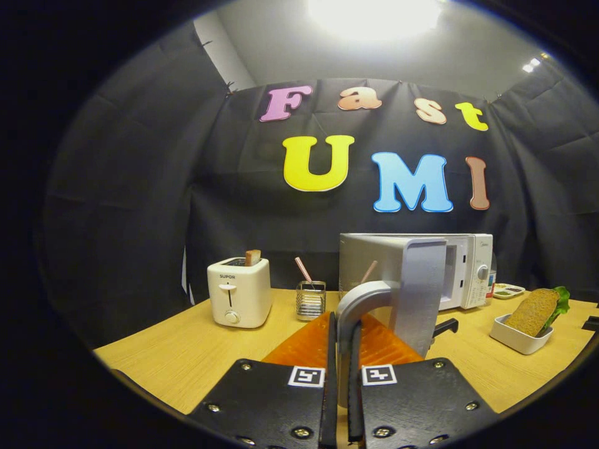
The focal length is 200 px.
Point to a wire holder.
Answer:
(311, 300)

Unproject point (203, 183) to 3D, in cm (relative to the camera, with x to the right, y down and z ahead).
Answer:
(-46.1, -21.9, 87.8)

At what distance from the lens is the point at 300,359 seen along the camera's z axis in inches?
3.06

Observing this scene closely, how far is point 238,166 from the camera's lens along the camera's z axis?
2.838 feet

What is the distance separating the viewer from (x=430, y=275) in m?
0.105

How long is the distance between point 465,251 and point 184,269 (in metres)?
1.074

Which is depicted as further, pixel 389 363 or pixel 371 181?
pixel 371 181

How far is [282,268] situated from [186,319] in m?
0.454

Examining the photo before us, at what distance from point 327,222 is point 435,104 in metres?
1.001

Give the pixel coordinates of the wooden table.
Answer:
(181, 358)

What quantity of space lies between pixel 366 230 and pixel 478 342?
23.11 inches

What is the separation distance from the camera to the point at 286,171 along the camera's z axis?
2.692ft

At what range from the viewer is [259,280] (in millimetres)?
439

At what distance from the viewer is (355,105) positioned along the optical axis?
84.6cm

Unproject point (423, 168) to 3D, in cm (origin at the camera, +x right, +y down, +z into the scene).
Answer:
(50.1, -28.2, 71.0)

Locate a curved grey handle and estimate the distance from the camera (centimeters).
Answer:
[365, 298], 11.3 centimeters

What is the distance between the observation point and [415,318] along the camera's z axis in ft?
0.341

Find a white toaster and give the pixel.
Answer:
(239, 292)

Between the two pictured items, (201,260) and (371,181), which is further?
(201,260)

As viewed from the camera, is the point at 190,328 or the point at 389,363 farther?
the point at 190,328

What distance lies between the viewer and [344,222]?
76.1cm

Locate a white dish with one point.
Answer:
(518, 340)

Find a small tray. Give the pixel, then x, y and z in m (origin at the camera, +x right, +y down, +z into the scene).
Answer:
(508,291), at (0.684, 0.260, 0.372)
